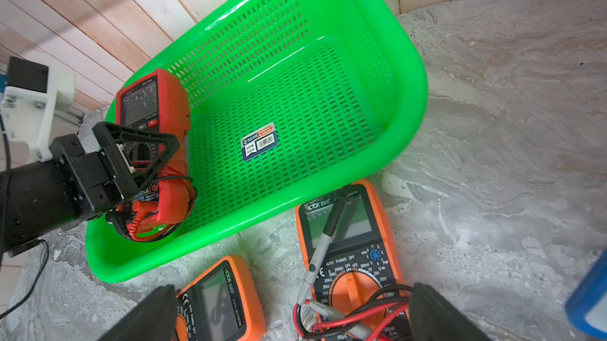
To reach the green basket at [300, 56], the red multimeter at [151, 101] would have to move horizontally in the image, toward the right.
Vertical direction in the photo, the orange multimeter at [221, 325] to the green basket at [300, 56]: up.
The red multimeter at [151, 101] is the target; the vertical direction the orange multimeter at [221, 325] needs to travel in the image is up.
Best lateral move for the gripper to line up with the orange multimeter at [221, 325]: left.
Distance to the camera of the green basket at [300, 56], compared with the orange multimeter at [221, 325]: farther.
